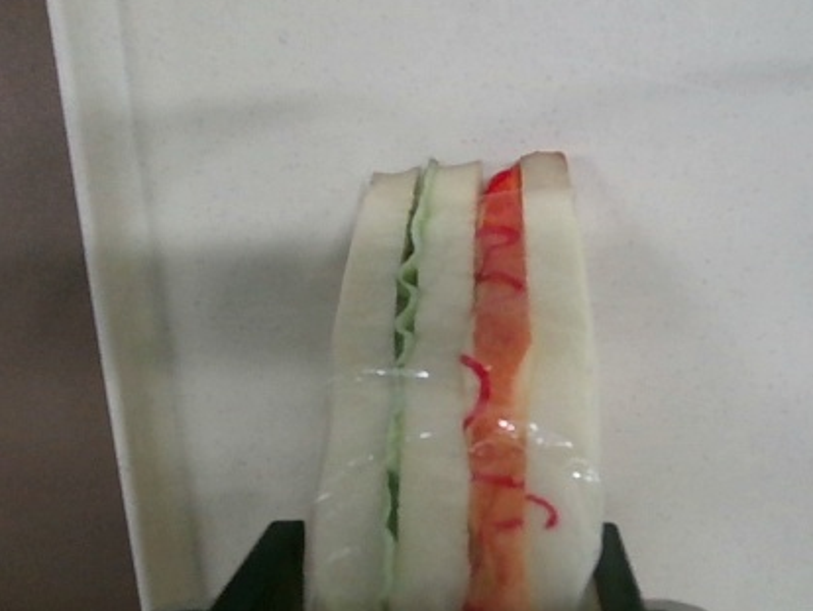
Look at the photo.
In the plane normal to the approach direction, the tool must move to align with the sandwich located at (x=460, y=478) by 0 in to the right and 1 in up.
